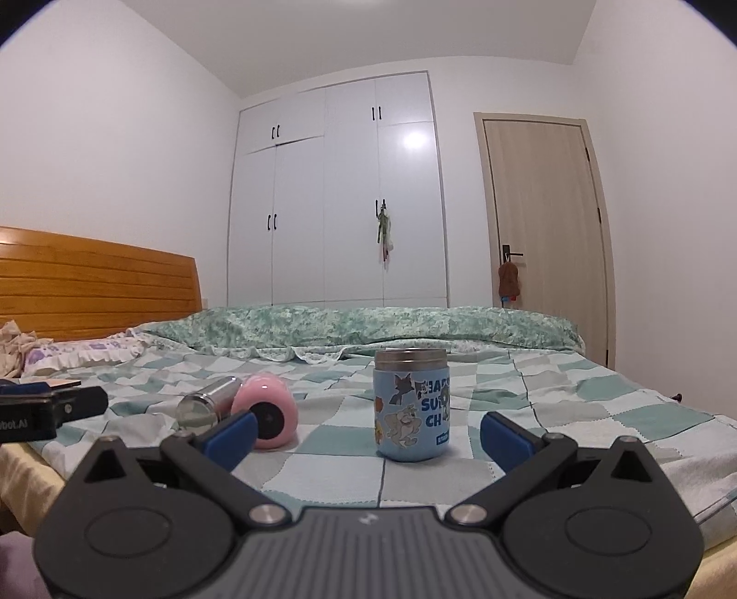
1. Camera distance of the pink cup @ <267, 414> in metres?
Roughly 0.38 m.
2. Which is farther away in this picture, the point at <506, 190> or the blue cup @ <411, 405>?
the point at <506, 190>
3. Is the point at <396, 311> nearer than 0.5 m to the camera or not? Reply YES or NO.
NO
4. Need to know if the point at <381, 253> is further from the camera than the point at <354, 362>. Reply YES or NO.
YES
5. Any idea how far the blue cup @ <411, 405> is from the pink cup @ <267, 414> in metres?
About 0.17 m.
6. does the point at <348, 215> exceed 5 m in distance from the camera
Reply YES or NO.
NO
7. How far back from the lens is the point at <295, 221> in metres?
Estimated at 2.51 m.
